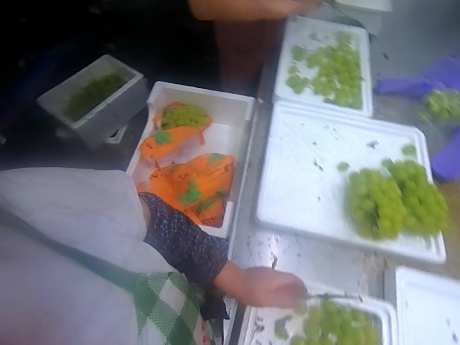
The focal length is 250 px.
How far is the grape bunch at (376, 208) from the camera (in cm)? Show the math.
Edges: (376, 169), (376, 239)
Physical size ≈ 16.4 cm
Size in pixels = 239 − 169 = 70 px
Distance from the camera = focal length × physical size / size in pixels = 250 × 16.4 / 70 = 58.6 cm
